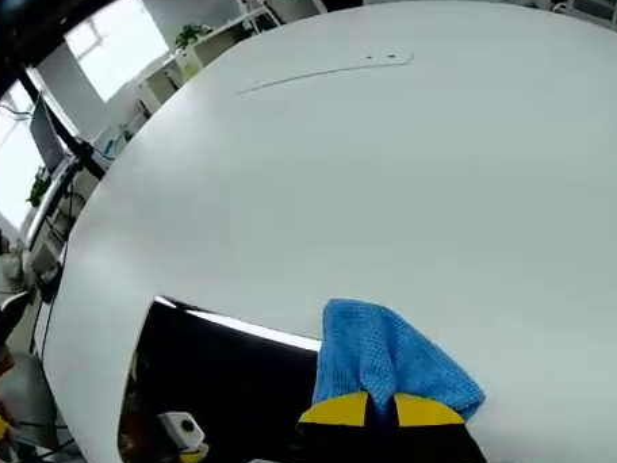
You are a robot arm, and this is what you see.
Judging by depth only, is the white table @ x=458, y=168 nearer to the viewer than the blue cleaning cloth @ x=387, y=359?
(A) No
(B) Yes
A
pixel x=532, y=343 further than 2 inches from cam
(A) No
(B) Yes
B
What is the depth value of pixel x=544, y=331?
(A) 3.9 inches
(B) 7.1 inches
A
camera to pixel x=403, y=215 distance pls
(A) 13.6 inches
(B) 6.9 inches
B
